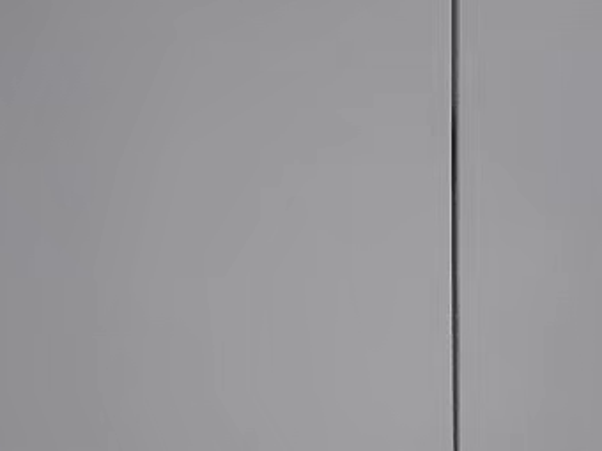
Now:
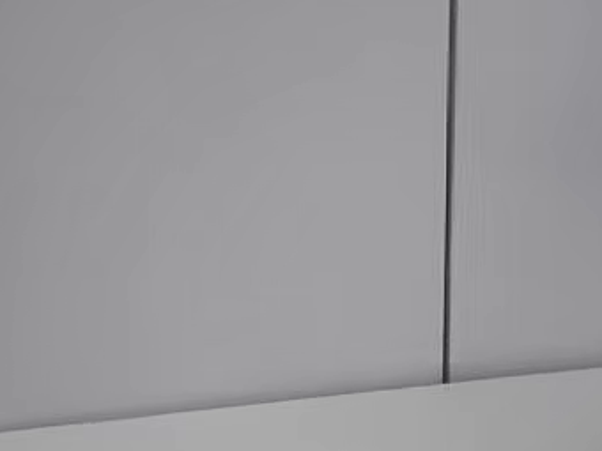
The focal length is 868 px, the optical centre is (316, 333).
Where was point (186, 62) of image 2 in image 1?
[274, 332]
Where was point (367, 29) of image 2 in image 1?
[403, 308]
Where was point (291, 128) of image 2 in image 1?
[348, 372]
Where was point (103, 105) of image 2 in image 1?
[213, 360]
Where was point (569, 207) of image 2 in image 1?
[558, 421]
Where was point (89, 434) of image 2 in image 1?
out of view
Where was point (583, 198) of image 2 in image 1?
[569, 415]
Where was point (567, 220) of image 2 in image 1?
[557, 430]
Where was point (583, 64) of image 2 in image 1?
[562, 326]
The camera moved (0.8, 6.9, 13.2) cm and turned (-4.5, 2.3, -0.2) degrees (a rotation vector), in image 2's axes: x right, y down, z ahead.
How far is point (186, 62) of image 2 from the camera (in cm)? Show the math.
In image 1: (274, 332)
Lens distortion: small
Corrected for the turn = (274, 332) rotated by (4.5, -2.3, 0.2) degrees = (239, 263)
Parallax in y = 263 − 62 = 201 px
Pixels from centre = 263 − 333 = -70 px
Depth = (focal length × move down − pixels from centre × move ahead) / parallax = (868 × 6.9 − (-70) × 13.2) / 201 = (5989.2 − (-924)) / 201 = 6913.2 / 201 = 34.4 cm
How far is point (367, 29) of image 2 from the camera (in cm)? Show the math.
In image 1: (403, 308)
Lens distortion: small
Corrected for the turn = (403, 308) rotated by (4.5, -2.3, 0.2) degrees = (368, 240)
Parallax in y = 240 − 29 = 211 px
Pixels from centre = 240 − 333 = -93 px
Depth = (focal length × move down − pixels from centre × move ahead) / parallax = (868 × 6.9 − (-93) × 13.2) / 211 = (5989.2 − (-1227.6)) / 211 = 7216.8 / 211 = 34.2 cm
